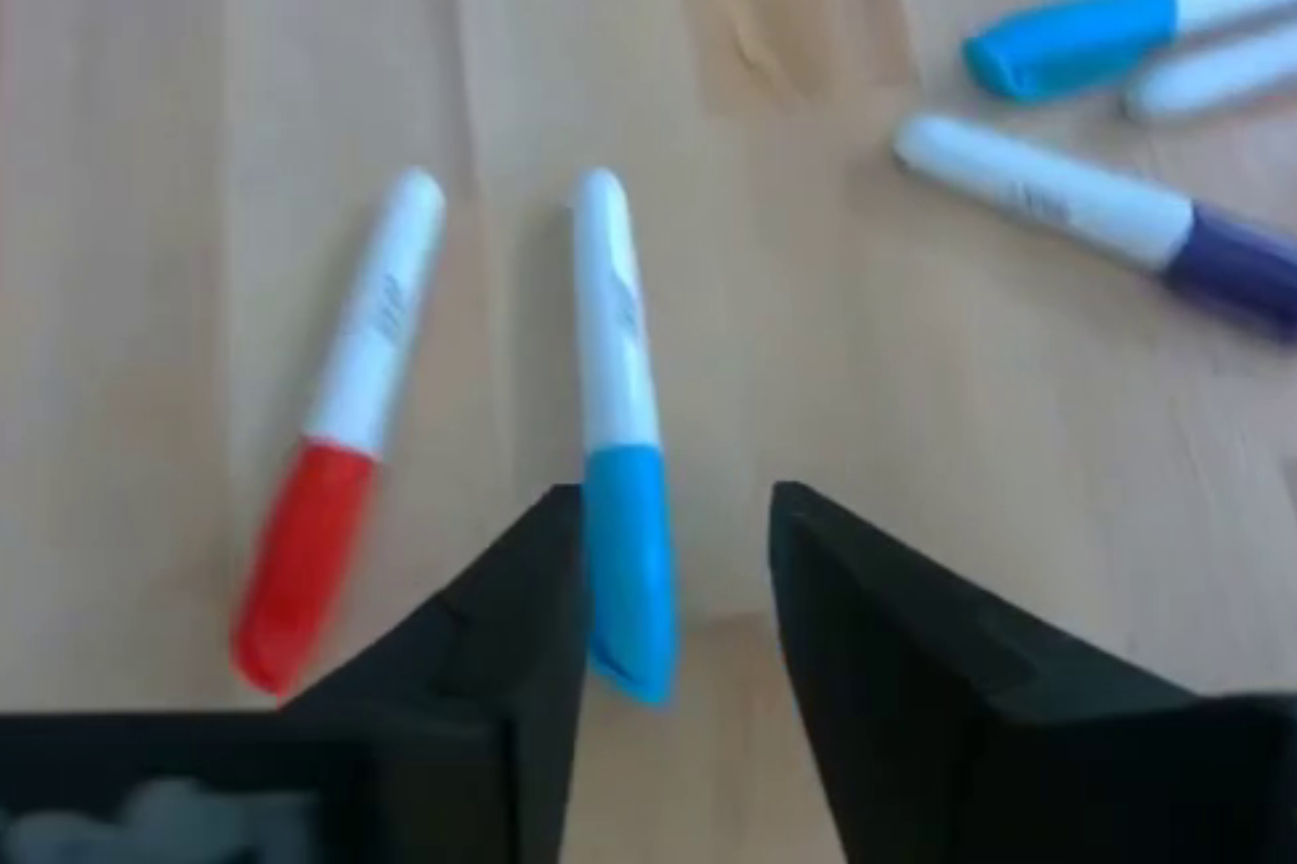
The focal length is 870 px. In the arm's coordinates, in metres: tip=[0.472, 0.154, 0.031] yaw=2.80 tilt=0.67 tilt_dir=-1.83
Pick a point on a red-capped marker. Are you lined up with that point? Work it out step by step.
Red-capped marker: pixel (333, 442)
Going straight down, the gripper lands at: (687, 560)
Error right in the image ≈ -0.056 m
Error up in the image ≈ 0.018 m
Image right, in the arm's axes = (cos(yaw), sin(yaw)) = (cos(2.80), sin(2.80)) = (-0.942, 0.335)
Image up, in the arm's axes = (-sin(yaw), cos(yaw)) = (-0.335, -0.942)
Move = error right × image right + error up × image up = -0.056 × (-0.942, 0.335) + 0.018 × (-0.335, -0.942) = (0.047, -0.036) m
Goal = tip + move = (0.472, 0.154) + (0.047, -0.036) = (0.519, 0.118) m
Distance to move = √(0.047² + (-0.036)²) = 0.059 m
Lined up (within 0.02 m)? 0.059 ≥ 0.02, so no
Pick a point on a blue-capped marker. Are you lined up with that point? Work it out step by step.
Blue-capped marker: pixel (617, 429)
Going straight down, the gripper lands at: (687, 560)
Error right in the image ≈ -0.010 m
Error up in the image ≈ 0.020 m
Image right, in the arm's axes = (cos(yaw), sin(yaw)) = (cos(2.80), sin(2.80)) = (-0.942, 0.335)
Image up, in the arm's axes = (-sin(yaw), cos(yaw)) = (-0.335, -0.942)
Move = error right × image right + error up × image up = -0.010 × (-0.942, 0.335) + 0.020 × (-0.335, -0.942) = (0.003, -0.022) m
Goal = tip + move = (0.472, 0.154) + (0.003, -0.022) = (0.475, 0.132) m
Distance to move = √(0.003² + (-0.022)²) = 0.022 m
Lined up (within 0.02 m)? 0.022 ≥ 0.02, so no
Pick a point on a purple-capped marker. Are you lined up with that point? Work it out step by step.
Purple-capped marker: pixel (1162, 227)
Going straight down, the gripper lands at: (687, 560)
Error right in the image ≈ 0.083 m
Error up in the image ≈ 0.054 m
Image right, in the arm's axes = (cos(yaw), sin(yaw)) = (cos(2.80), sin(2.80)) = (-0.942, 0.335)
Image up, in the arm's axes = (-sin(yaw), cos(yaw)) = (-0.335, -0.942)
Move = error right × image right + error up × image up = 0.083 × (-0.942, 0.335) + 0.054 × (-0.335, -0.942) = (-0.096, -0.023) m
Goal = tip + move = (0.472, 0.154) + (-0.096, -0.023) = (0.376, 0.131) m
Distance to move = √((-0.096)² + (-0.023)²) = 0.099 m
Lined up (within 0.02 m)? 0.099 ≥ 0.02, so no
